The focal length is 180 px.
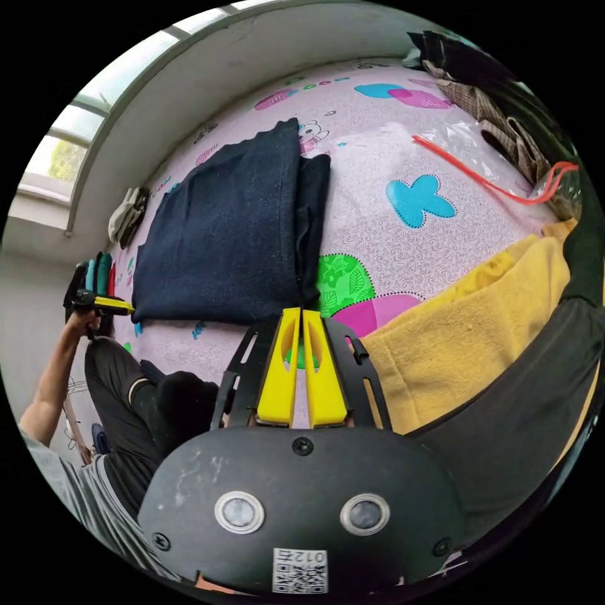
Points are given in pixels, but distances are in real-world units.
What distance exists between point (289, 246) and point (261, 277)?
5.5 cm

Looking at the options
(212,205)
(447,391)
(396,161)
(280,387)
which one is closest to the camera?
(280,387)

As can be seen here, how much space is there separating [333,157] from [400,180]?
0.403ft

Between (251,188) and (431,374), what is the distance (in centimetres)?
37.5

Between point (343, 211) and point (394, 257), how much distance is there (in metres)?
0.10

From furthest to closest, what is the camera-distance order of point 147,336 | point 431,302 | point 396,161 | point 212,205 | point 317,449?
point 147,336
point 212,205
point 396,161
point 431,302
point 317,449

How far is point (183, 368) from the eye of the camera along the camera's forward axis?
0.32 metres

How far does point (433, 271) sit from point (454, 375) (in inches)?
4.92

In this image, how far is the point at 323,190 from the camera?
0.23 meters

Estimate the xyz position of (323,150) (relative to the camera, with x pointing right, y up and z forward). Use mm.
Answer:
(35, 285, 248)

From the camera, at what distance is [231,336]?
0.27 meters

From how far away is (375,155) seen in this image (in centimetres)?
21.4

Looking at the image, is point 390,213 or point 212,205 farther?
point 212,205

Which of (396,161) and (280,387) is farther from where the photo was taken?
(396,161)

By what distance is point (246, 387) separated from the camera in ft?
0.22

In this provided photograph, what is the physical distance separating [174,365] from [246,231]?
0.34 metres

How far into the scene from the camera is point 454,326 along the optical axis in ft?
0.42

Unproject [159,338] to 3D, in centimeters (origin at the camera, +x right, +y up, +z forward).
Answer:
(-38.0, -8.1, 36.5)

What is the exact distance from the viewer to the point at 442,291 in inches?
6.88

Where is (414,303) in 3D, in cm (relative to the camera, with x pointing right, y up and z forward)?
(13.0, 0.4, 18.6)

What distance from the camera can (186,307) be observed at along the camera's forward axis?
0.953 ft

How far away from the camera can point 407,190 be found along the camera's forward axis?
0.20 m

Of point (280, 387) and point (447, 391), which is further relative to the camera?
point (447, 391)
